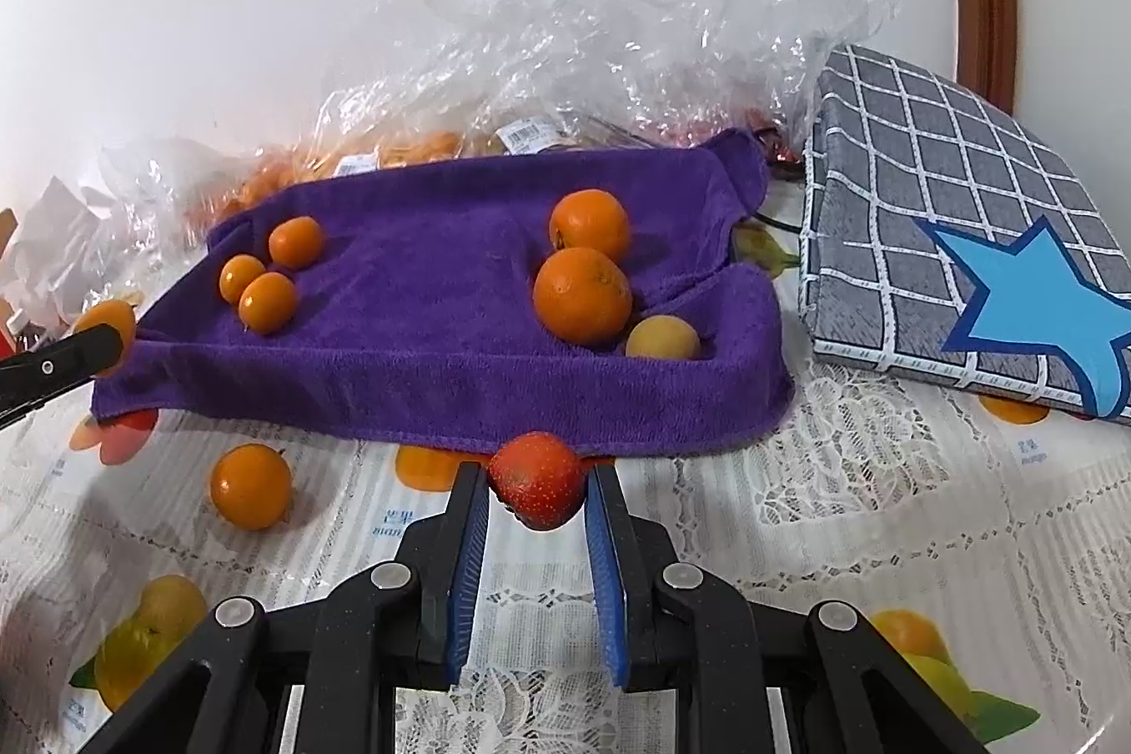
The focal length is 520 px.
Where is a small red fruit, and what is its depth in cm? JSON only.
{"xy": [537, 478], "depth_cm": 11.1}
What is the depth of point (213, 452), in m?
0.206
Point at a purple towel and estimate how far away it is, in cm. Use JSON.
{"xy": [384, 316], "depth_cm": 26.0}
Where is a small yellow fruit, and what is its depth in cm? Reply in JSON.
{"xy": [662, 334], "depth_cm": 18.2}
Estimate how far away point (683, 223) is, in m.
0.281
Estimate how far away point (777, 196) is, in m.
0.306
